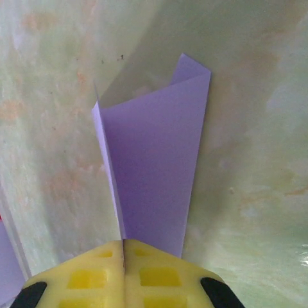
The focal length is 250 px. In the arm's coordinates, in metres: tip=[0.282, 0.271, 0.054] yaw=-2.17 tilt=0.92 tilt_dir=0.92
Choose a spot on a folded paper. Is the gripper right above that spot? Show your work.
Folded paper: pixel (158, 173)
Going straight down, the gripper lands at: (193, 210)
Error right in the picture ≈ -0.018 m
Error up in the picture ≈ 0.014 m
Picture right, in the arm's axes = (cos(yaw), sin(yaw)) = (cos(-2.17), sin(-2.17)) = (-0.564, -0.826)
Picture up, in the arm's axes = (-sin(yaw), cos(yaw)) = (0.826, -0.564)
Move = error right × picture right + error up × picture up = -0.018 × (-0.564, -0.826) + 0.014 × (0.826, -0.564) = (0.022, 0.007) m
Goal = tip + move = (0.282, 0.271) + (0.022, 0.007) = (0.304, 0.278) m
Length of the move = √(0.022² + 0.007²) = 0.023 m
Lined up (within 0.02 m)? 0.023 ≥ 0.02, so no
